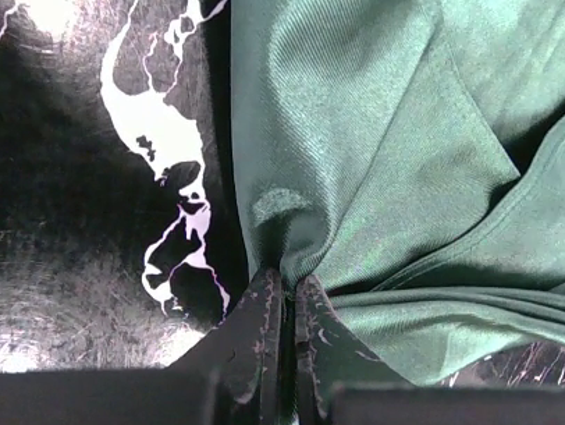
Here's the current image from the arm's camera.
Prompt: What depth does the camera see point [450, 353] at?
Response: About 22.3 centimetres.

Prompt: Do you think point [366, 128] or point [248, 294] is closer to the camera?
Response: Point [248, 294].

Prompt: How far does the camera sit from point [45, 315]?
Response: About 12.4 centimetres.

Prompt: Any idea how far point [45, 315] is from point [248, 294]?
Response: About 4.7 centimetres.

